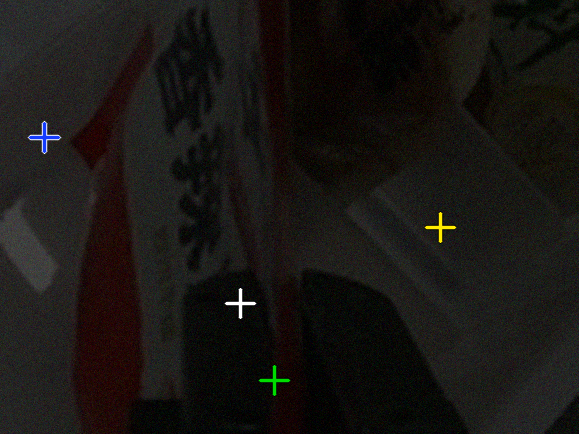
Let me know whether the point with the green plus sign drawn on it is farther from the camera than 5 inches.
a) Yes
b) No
b
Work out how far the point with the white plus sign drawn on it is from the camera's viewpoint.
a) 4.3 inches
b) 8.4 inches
a
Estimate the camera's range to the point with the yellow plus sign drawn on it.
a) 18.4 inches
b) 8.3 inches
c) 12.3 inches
c
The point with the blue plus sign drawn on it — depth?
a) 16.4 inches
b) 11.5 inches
b
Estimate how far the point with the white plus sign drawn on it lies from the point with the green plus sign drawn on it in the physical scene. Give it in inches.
0.9 inches
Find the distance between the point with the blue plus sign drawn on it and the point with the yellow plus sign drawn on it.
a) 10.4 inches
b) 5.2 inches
b
